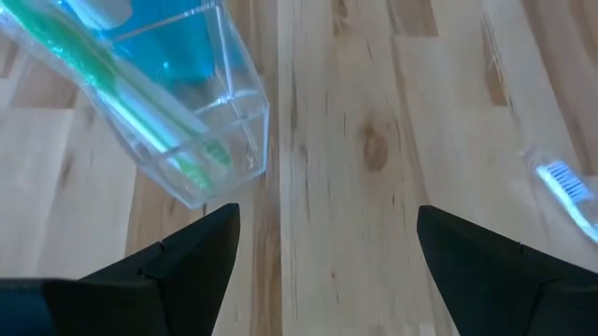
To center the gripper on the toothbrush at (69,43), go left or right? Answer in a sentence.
That's left.
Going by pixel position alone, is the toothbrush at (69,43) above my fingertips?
Yes.
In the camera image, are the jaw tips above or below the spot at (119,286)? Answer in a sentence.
In the camera image, the jaw tips are above the spot at (119,286).
